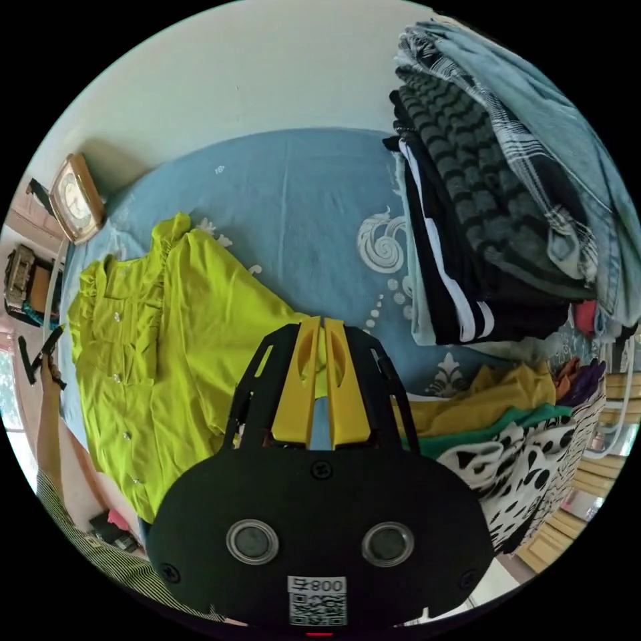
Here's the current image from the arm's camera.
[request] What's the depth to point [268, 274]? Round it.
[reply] around 26 centimeters
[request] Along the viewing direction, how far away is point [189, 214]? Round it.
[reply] around 27 centimeters
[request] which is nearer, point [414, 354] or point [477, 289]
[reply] point [477, 289]
